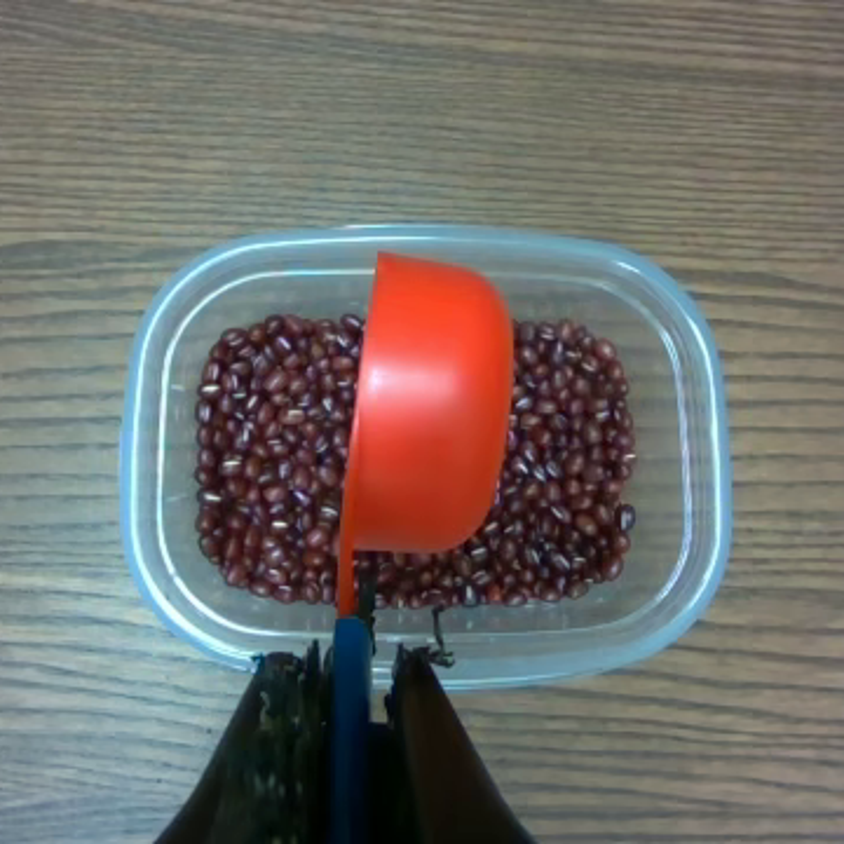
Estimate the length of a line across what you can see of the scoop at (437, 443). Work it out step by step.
True size ~ 2.7 cm
Edge pixels: (353, 433), (501, 452)
Apparent size = sqrt((501 - 353)**2 + (452 - 433)**2) = 149 px
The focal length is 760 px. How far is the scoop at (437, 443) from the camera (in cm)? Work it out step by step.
Distance = focal length * true size / apparent size = 760 * 2.7 / 149 = 13.8 cm
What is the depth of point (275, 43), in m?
0.294
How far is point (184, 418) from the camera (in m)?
0.217
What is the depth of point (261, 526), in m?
0.229
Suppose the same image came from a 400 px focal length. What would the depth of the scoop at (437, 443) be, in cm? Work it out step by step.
Distance = focal length * true size / apparent size = 400 * 2.7 / 149 = 7.2 cm
